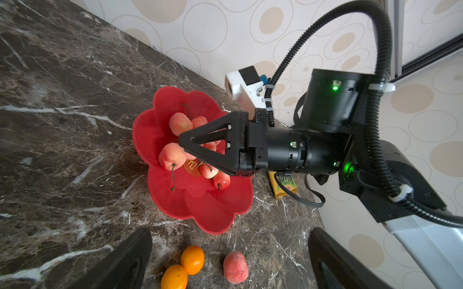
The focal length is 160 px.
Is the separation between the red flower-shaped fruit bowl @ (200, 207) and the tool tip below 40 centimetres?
Yes
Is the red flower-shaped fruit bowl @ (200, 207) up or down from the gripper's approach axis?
Down
